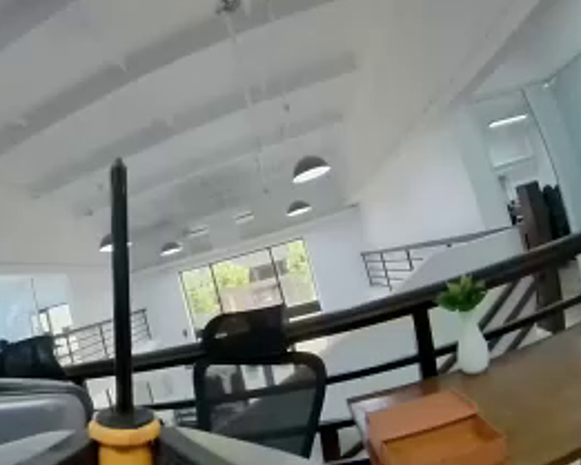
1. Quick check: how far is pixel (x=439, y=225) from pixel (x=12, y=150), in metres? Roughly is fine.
5.7
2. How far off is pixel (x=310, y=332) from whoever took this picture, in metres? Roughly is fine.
1.3
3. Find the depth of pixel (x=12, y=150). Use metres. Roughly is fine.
3.3
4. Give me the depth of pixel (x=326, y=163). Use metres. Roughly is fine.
4.8
